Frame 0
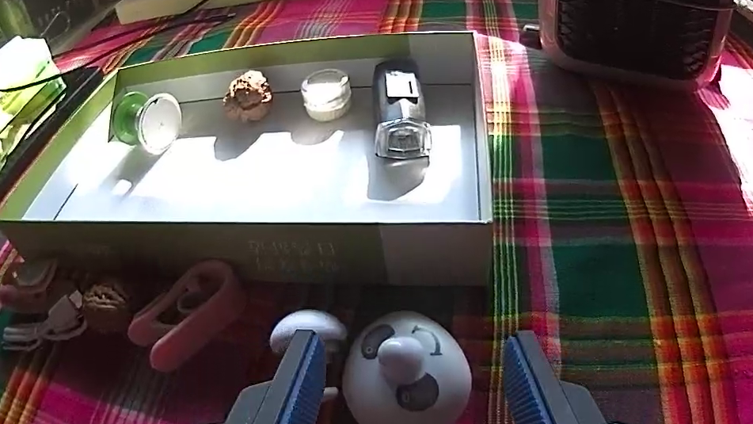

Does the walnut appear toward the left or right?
left
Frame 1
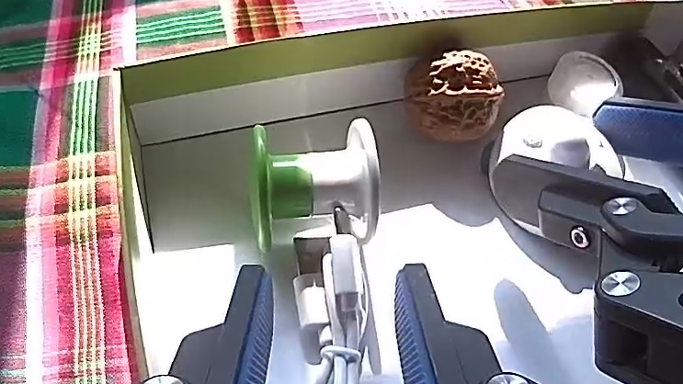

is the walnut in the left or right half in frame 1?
right
